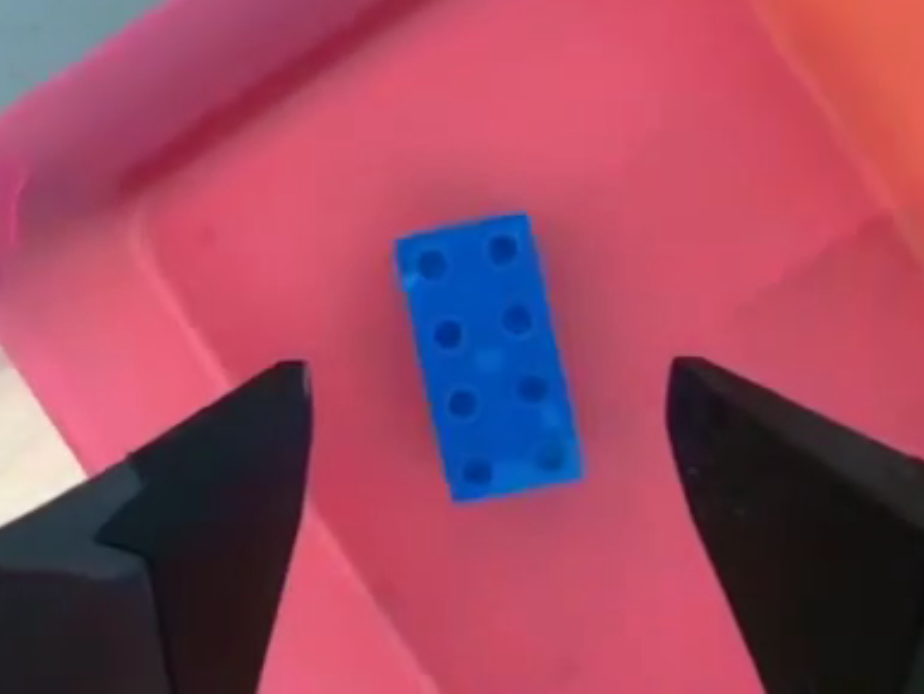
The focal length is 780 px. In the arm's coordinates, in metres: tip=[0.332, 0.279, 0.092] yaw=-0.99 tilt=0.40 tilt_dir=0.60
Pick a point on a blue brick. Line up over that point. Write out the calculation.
Blue brick: pixel (489, 352)
Going straight down, the gripper lands at: (467, 370)
Gap right in the image ≈ 0.005 m
Gap up in the image ≈ 0.004 m
Image right, in the arm's axes = (cos(yaw), sin(yaw)) = (cos(-0.99), sin(-0.99)) = (0.549, -0.836)
Image up, in the arm's axes = (-sin(yaw), cos(yaw)) = (0.836, 0.549)
Move = gap right × image right + gap up × image up = 0.005 × (0.549, -0.836) + 0.004 × (0.836, 0.549) = (0.006, -0.002) m
Target = tip + move = (0.332, 0.279) + (0.006, -0.002) = (0.338, 0.277) m
Length of the move = √(0.006² + (-0.002)²) = 0.006 m
Lined up before moving (within 0.02 m)? 0.006 < 0.02, so yes
